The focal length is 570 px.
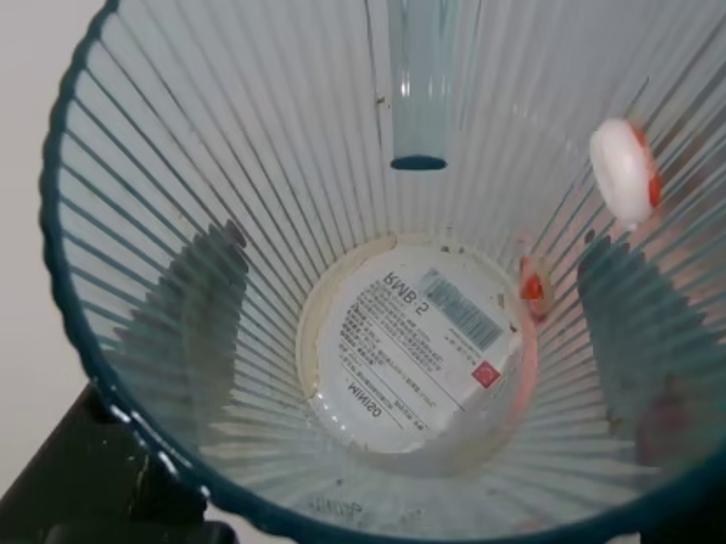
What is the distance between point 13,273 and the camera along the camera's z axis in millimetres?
388

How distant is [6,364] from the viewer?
41.2 cm

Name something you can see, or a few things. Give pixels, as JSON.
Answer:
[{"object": "cup", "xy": [247, 174]}]

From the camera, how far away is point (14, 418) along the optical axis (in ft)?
1.405

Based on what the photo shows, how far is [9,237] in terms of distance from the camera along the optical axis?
14.89 inches
